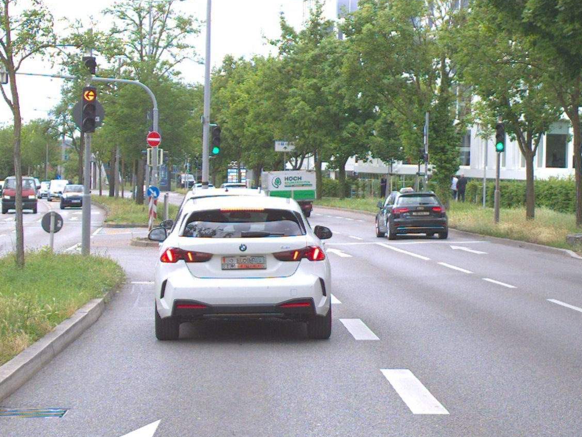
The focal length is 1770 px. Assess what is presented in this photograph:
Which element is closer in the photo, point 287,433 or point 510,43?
point 287,433

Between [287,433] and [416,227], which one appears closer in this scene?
[287,433]

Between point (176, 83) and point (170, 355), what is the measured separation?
59.9m

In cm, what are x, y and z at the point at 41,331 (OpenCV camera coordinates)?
(-234, 105, 1655)

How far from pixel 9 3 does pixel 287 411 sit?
14133 millimetres

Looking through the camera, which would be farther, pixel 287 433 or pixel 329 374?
pixel 329 374

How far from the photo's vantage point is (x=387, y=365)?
51.1 feet

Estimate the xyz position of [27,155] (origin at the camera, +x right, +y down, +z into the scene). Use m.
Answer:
(-3.99, -0.95, 26.83)

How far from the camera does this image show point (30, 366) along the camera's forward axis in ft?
45.6

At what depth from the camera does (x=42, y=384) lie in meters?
14.0

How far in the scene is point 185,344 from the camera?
17.8m

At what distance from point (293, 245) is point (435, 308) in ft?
18.8

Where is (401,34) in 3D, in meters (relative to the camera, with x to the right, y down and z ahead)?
(4.72, -7.82, 76.03)

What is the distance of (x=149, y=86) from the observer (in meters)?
76.3

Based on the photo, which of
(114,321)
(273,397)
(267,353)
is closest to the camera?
(273,397)

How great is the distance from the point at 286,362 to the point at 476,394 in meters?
2.92

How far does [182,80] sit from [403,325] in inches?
2245

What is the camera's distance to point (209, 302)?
1742 centimetres

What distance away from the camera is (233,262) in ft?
57.7

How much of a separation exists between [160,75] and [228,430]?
66.8 metres

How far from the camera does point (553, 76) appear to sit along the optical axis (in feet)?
163

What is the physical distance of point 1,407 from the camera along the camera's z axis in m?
12.0

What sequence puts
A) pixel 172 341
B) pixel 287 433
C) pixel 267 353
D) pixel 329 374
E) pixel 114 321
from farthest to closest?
pixel 114 321, pixel 172 341, pixel 267 353, pixel 329 374, pixel 287 433
